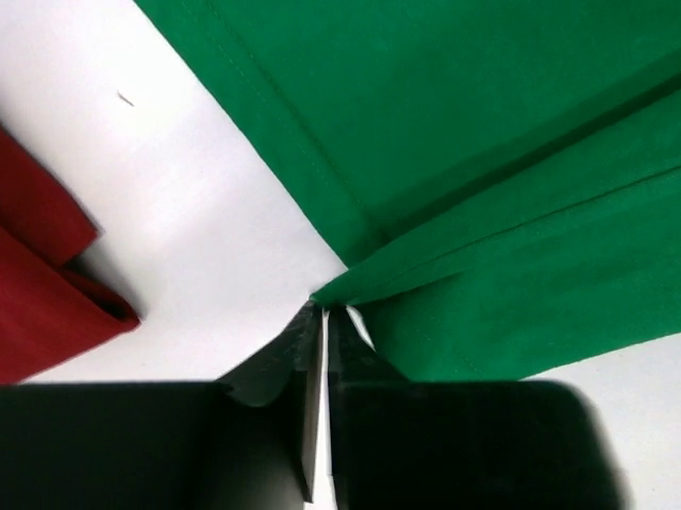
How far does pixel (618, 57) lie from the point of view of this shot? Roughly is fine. About 10 centimeters.
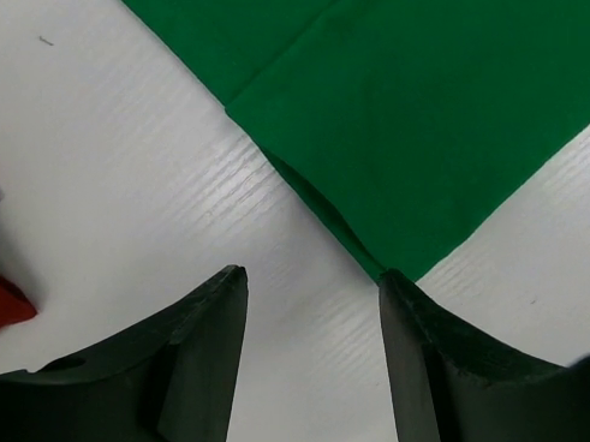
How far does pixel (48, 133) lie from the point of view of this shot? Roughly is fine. About 20 centimeters.
